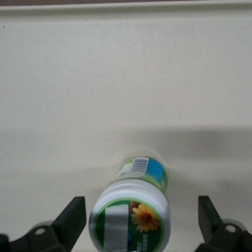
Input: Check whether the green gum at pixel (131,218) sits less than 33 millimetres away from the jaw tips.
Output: yes
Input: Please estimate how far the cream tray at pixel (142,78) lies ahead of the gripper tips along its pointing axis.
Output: Still 61 millimetres.
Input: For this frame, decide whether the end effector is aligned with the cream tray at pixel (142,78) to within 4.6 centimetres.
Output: no
